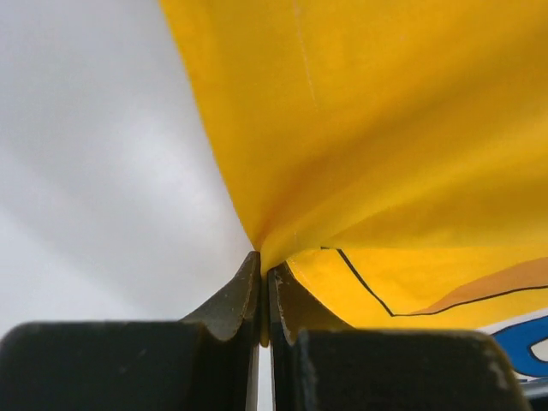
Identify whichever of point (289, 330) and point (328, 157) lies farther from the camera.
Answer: Point (328, 157)
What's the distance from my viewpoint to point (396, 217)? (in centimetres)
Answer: About 14.5 centimeters
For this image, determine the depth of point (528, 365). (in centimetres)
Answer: About 21.2 centimeters
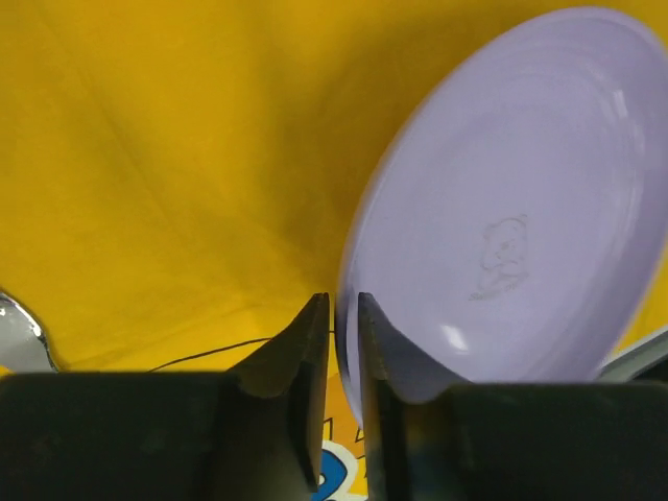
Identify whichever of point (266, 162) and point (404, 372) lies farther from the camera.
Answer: Point (266, 162)
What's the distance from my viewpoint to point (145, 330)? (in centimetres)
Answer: About 17.1 centimeters
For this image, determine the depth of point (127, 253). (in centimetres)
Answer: About 15.4 centimeters
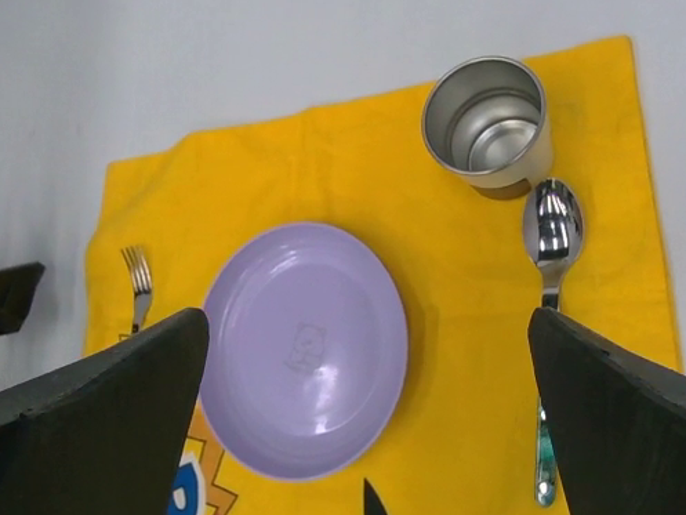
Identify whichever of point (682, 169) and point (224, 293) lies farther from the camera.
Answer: Point (224, 293)
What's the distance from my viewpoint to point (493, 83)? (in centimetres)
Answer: About 35.5 centimeters
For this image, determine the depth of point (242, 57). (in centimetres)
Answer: About 55.4 centimeters
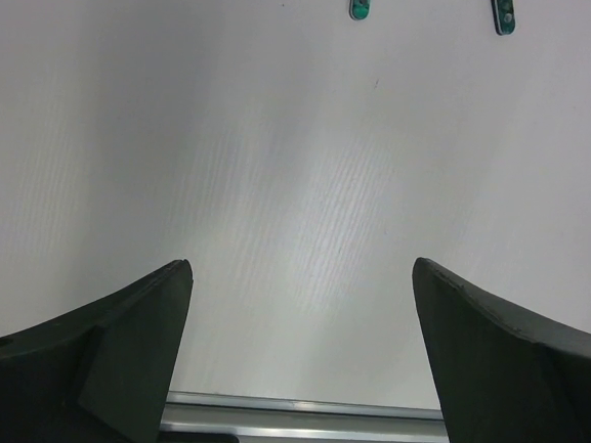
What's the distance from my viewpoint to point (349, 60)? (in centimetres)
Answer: About 28.3 centimeters
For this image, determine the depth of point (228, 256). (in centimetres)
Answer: About 30.3 centimeters
